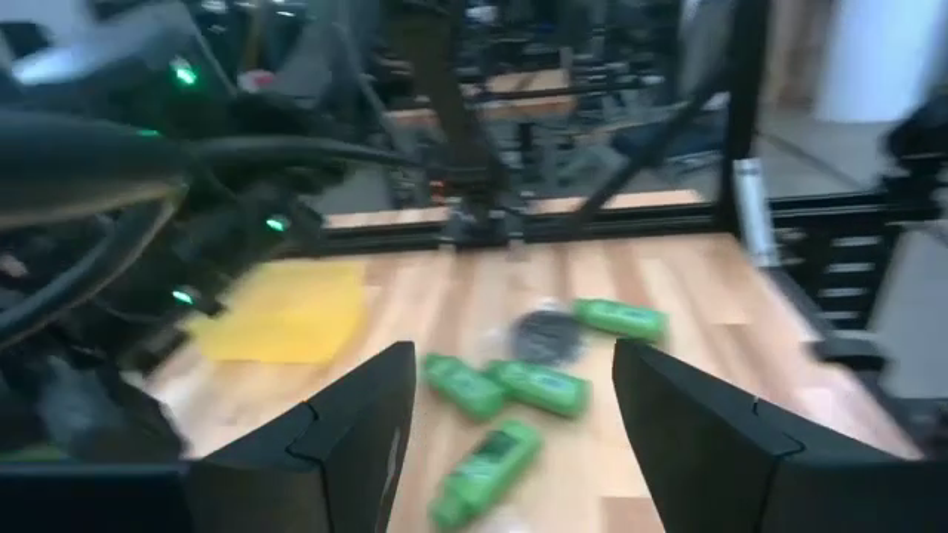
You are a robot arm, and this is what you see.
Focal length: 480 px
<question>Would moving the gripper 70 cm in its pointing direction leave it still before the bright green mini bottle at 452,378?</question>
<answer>no</answer>
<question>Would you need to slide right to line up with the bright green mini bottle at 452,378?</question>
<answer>no</answer>
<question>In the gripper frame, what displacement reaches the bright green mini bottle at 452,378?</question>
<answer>3.4 cm left, 19.3 cm down and 29.3 cm forward</answer>
